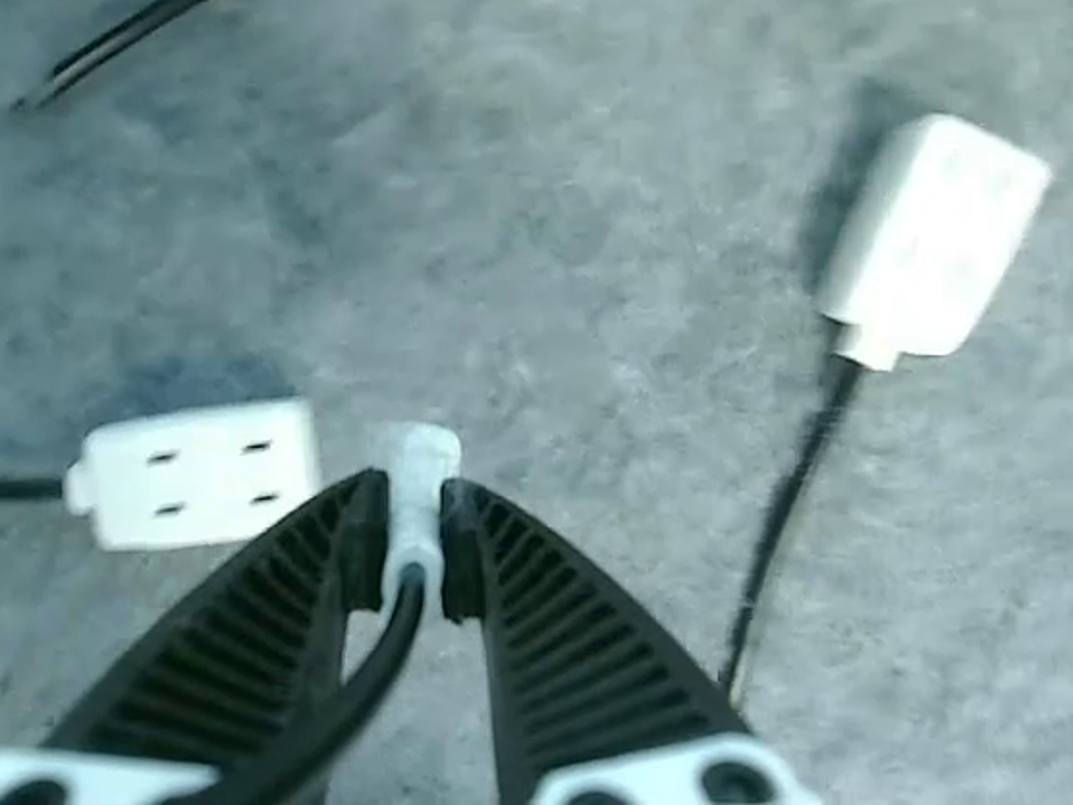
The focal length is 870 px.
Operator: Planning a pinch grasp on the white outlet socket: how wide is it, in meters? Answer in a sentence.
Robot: To grasp the white outlet socket, the gripper must open about 0.030 metres.
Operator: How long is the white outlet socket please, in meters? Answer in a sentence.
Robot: The actual length of the white outlet socket is close to 0.060 metres.
